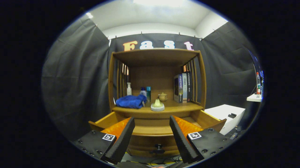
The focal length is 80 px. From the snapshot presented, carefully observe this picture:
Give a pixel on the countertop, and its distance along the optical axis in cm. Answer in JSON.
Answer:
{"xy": [178, 108], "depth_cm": 42.6}

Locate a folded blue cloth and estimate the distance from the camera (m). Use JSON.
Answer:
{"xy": [131, 101], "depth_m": 0.442}

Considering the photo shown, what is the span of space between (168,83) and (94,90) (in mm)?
964

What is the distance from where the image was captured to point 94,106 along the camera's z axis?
799mm

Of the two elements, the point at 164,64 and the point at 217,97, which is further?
the point at 217,97

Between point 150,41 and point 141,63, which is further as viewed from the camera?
point 150,41

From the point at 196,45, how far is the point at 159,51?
4.415 feet

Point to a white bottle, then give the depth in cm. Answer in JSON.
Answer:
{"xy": [129, 88], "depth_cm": 65.9}

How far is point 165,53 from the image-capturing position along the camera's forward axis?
0.439 meters

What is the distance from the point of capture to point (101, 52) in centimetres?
96.9

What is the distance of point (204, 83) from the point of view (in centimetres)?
37.7

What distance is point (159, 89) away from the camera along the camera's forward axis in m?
0.760

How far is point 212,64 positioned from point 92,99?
2.107m

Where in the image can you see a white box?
(225, 113)

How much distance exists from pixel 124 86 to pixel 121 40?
133.6 centimetres

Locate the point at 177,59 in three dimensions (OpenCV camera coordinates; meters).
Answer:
(0.193, -0.249, 0.542)

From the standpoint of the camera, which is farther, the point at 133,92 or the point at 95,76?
the point at 95,76

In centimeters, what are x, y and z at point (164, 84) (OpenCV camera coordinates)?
(12.0, -3.4, 75.7)

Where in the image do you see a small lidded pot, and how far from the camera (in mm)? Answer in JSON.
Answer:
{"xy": [162, 96], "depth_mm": 657}

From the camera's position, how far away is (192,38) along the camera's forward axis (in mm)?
1141

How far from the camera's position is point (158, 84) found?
0.760 meters

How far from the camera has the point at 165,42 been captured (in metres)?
1.169
